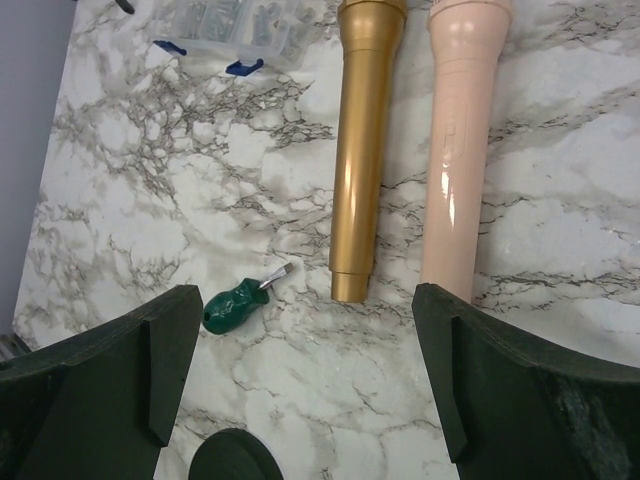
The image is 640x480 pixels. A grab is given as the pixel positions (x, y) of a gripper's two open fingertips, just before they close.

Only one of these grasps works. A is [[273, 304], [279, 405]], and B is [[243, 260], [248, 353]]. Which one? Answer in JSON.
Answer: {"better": "B", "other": "misses"}

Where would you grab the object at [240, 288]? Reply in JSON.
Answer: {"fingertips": [[244, 274], [268, 317]]}

